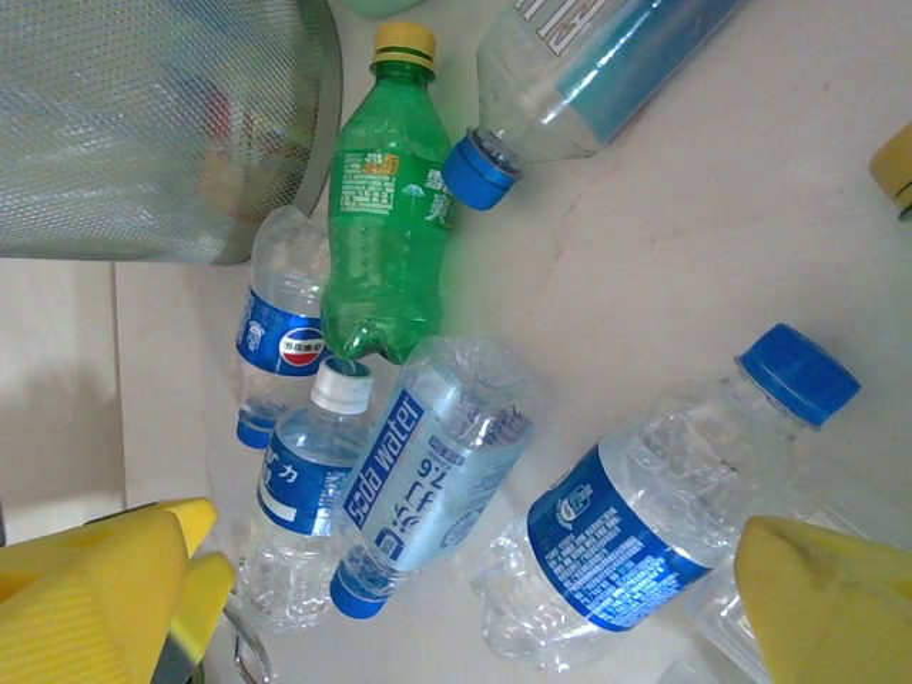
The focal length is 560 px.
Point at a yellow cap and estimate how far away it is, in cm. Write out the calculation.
Pixel: (403, 42)
Endpoints: (375, 41), (434, 47)
Size in pixels = √((434 − 375)² + (47 − 41)²) = 59 px
Actual size ≈ 2.8 cm
Depth = focal length × actual size / size in pixels = 560 × 2.8 / 59 = 26.6 cm
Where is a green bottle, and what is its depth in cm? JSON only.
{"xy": [391, 200], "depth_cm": 25.2}
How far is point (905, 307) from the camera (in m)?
0.174
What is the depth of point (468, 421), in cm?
22.3
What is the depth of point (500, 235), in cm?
27.6
